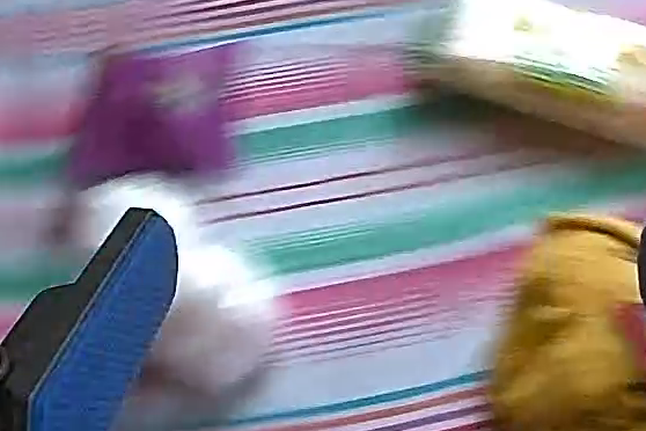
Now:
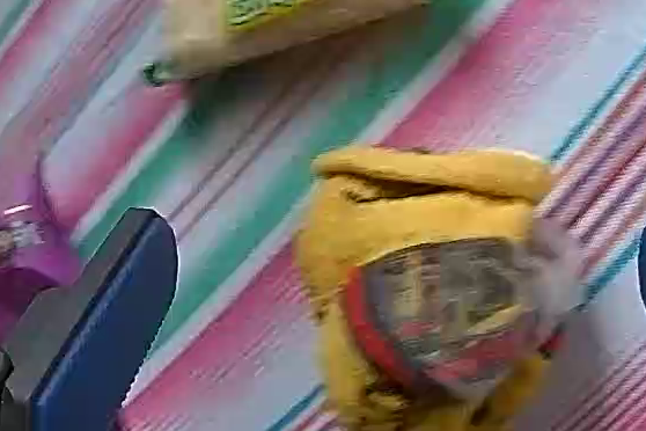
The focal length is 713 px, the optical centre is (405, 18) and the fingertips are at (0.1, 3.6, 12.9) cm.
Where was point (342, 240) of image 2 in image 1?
[605, 277]
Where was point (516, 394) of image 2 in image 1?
out of view
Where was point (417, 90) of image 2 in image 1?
[623, 207]
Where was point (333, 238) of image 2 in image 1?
[607, 272]
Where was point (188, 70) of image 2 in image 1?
[437, 74]
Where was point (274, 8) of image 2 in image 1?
[569, 86]
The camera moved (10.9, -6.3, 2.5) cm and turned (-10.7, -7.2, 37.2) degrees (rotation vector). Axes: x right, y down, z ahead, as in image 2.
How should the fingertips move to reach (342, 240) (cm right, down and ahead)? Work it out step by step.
In image 1: (605, 277)
Lens distortion: too large to triangulate
Estimated depth ≈ 14.7 cm
Right of the camera ≈ -1.4 cm
Down from the camera ≈ 4.8 cm
From the fingertips = (right, down, depth) − fingertips = (-1.4, 4.8, 14.7) − (0.1, 3.6, 12.9) = (-1.5, 1.2, 1.8) cm
Would closing now pinch that exact spot? maybe
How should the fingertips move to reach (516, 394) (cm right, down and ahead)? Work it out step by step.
In image 1: out of view, so can't triangulate
Estimated depth ≈ 13.5 cm
Right of the camera ≈ 2.4 cm
Down from the camera ≈ 8.0 cm
From the fingertips = (right, down, depth) − fingertips = (2.4, 8.0, 13.5) − (0.1, 3.6, 12.9) = (2.3, 4.4, 0.6) cm
Would closing now pinch that exact spot? no
